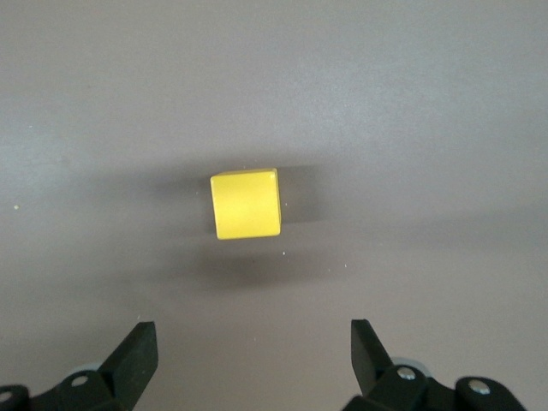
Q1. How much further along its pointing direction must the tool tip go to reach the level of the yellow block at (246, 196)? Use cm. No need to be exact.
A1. Around 11 cm

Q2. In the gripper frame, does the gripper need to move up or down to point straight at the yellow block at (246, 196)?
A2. Up

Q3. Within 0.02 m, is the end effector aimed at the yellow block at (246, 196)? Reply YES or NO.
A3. NO

